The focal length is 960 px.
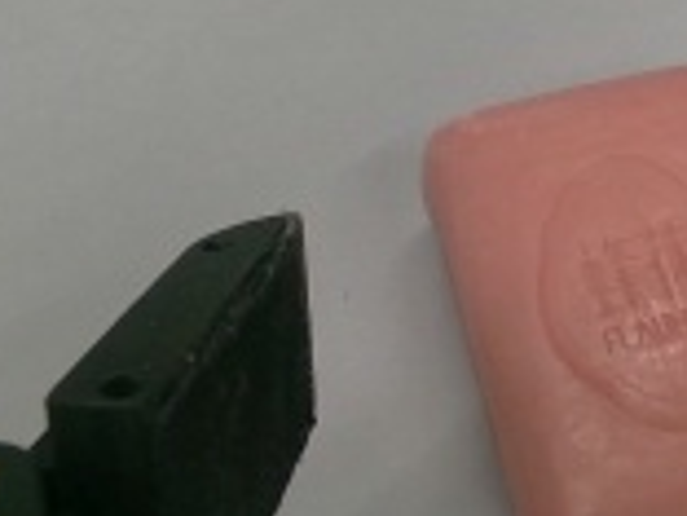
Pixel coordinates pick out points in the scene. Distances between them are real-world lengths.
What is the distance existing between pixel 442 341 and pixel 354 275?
20 mm

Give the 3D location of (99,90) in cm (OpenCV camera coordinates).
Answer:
(-4.6, -3.3, 19.5)

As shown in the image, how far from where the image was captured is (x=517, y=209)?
0.456 feet

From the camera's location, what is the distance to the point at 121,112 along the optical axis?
0.192 metres

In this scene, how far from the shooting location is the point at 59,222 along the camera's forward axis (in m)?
0.184

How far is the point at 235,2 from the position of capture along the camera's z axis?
0.656 feet

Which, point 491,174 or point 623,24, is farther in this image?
point 623,24

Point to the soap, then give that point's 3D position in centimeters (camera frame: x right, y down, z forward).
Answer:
(653, 355), at (4.2, 1.3, 12.7)

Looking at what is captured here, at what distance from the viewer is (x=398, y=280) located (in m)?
0.168

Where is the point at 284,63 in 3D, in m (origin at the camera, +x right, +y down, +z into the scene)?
(-0.011, -0.038, 0.191)

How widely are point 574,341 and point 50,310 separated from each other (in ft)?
0.307

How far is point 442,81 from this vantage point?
0.605 feet

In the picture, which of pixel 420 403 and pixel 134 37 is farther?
pixel 134 37

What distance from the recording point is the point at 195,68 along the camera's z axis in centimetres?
19.4

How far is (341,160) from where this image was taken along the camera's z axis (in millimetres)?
180

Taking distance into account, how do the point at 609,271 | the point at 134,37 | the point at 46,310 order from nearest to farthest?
the point at 609,271 → the point at 46,310 → the point at 134,37

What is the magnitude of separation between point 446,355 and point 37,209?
0.262 feet

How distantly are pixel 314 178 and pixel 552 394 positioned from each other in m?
0.070
